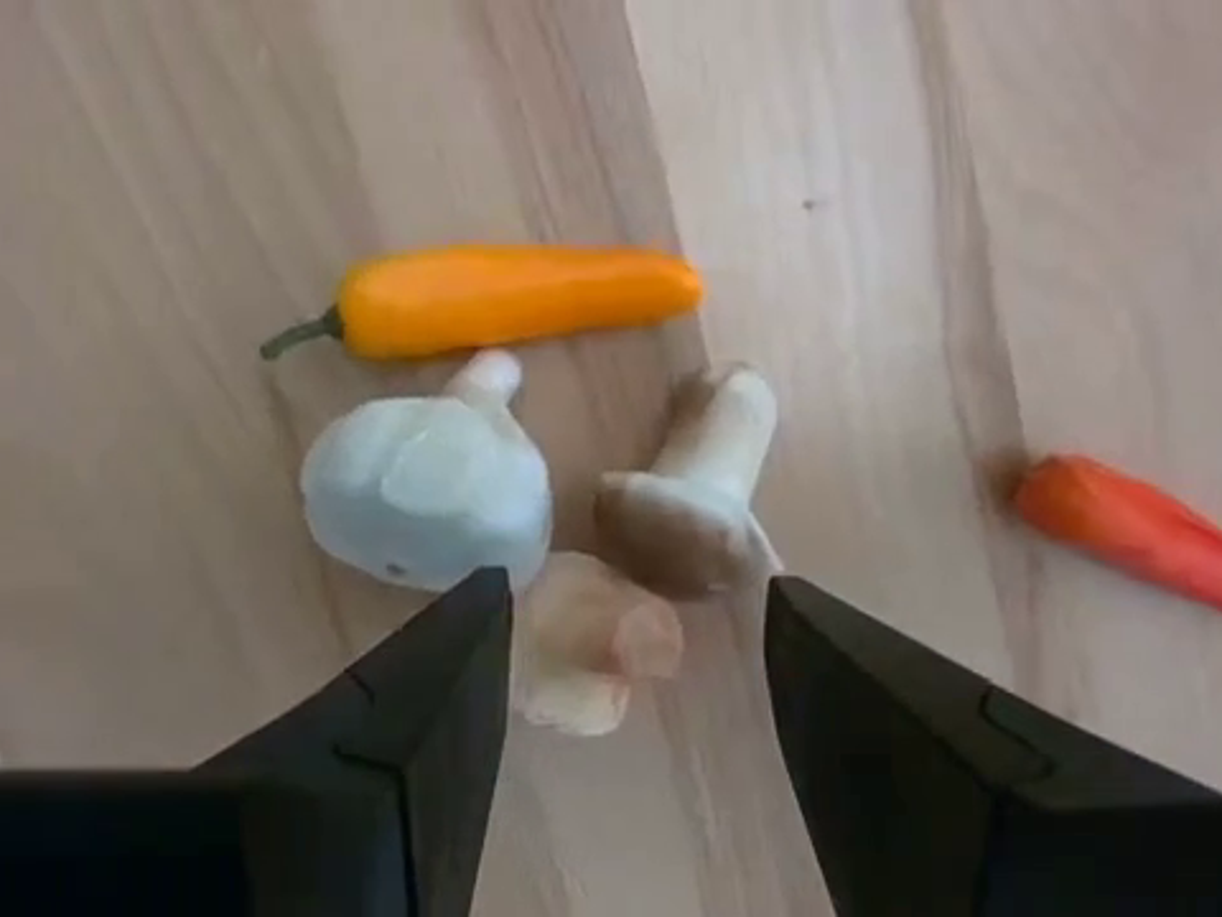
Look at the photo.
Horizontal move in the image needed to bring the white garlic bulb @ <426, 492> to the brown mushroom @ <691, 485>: right.
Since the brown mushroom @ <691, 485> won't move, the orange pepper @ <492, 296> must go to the right in the image to meet it.
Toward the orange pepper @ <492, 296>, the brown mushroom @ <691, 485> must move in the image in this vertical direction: up.
